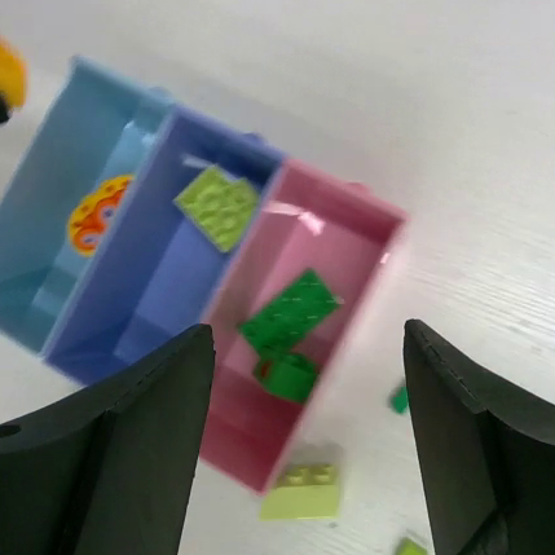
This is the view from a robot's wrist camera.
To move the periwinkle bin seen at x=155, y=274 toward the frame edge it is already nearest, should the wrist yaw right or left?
right
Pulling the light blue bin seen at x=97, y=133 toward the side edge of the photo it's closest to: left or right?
left
